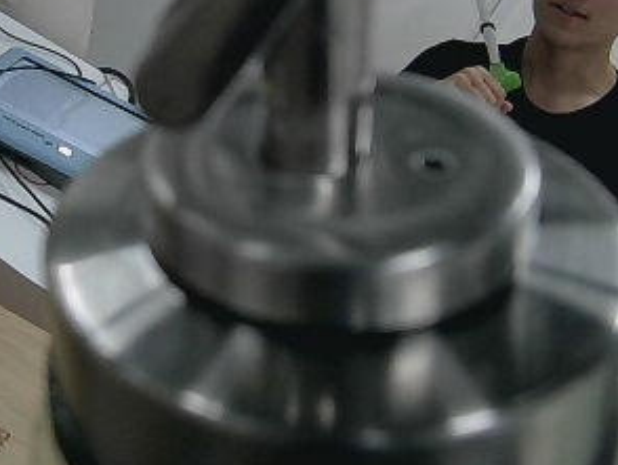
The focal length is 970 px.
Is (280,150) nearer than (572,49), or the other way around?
(280,150)

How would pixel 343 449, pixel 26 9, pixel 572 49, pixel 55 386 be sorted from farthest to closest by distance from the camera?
pixel 572 49, pixel 26 9, pixel 55 386, pixel 343 449

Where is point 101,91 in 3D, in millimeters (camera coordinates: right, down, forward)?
(-235, -160, 1080)

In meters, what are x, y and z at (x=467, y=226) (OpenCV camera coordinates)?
(0.026, -0.001, 0.161)

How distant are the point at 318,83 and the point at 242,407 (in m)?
0.052

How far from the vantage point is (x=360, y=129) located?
0.168 metres

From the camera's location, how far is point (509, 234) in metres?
0.165

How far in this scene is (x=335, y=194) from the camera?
6.49 inches

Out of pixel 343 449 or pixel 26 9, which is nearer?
pixel 343 449

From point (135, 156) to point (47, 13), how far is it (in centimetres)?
121.9

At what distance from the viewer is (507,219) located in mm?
164

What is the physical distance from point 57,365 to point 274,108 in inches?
2.34

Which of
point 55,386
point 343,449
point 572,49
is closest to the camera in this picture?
point 343,449

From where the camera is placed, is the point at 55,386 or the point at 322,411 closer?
the point at 322,411

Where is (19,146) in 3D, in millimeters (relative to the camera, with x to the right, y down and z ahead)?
(-267, -79, 878)

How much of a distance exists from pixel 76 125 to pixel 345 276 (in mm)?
867

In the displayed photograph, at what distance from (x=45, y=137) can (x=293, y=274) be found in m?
0.803

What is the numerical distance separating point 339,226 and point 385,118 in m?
0.037

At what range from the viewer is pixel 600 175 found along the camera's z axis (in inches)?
58.54

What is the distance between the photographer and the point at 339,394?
0.499 feet

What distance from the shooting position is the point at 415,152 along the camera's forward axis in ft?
0.583

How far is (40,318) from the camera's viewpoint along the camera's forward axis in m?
0.534

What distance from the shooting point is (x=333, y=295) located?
6.02 inches
